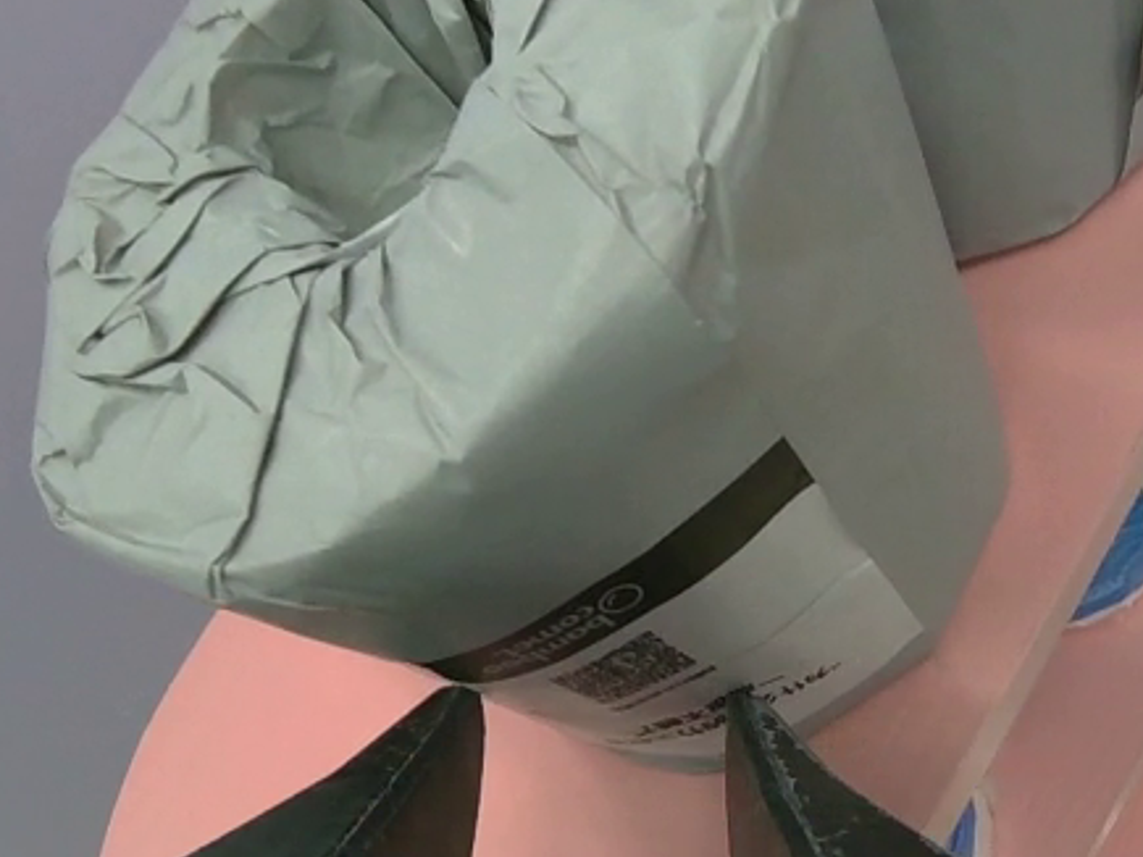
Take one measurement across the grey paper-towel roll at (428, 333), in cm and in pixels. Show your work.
True size ≈ 11.4 cm
Opposite edges: (48, 333), (973, 333)
Size in pixels = 973 − 48 = 925 px
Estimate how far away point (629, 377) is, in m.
0.09
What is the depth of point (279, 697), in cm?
24.1
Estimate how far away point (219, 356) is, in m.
0.10
